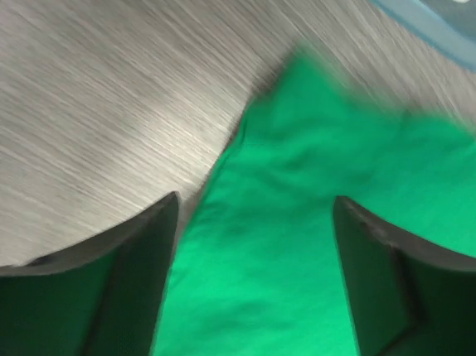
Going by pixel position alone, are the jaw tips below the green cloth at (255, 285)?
no

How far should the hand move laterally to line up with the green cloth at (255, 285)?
0.3 inches to the left

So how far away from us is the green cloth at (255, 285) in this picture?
12.4 inches

